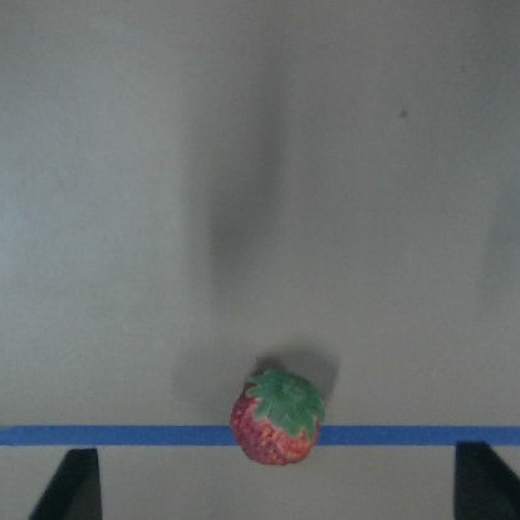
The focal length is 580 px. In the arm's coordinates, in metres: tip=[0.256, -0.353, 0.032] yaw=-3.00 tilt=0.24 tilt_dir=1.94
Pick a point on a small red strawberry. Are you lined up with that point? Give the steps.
Small red strawberry: at (279, 411)
Going straight down, the gripper lands at: (255, 361)
Error right in the picture ≈ 0.007 m
Error up in the picture ≈ -0.011 m
Picture right, in the arm's axes = (cos(yaw), sin(yaw)) = (cos(-3.00), sin(-3.00)) = (-0.990, -0.141)
Picture up, in the arm's axes = (-sin(yaw), cos(yaw)) = (0.141, -0.990)
Move = error right × picture right + error up × picture up = 0.007 × (-0.990, -0.141) + (-0.011) × (0.141, -0.990) = (-0.008, 0.010) m
New position = tip + move = (0.256, -0.353) + (-0.008, 0.010) = (0.248, -0.343) m
Length of the move = √((-0.008)² + 0.010²) = 0.013 m
Lined up (within 0.02 m)? 0.013 < 0.02, so yes
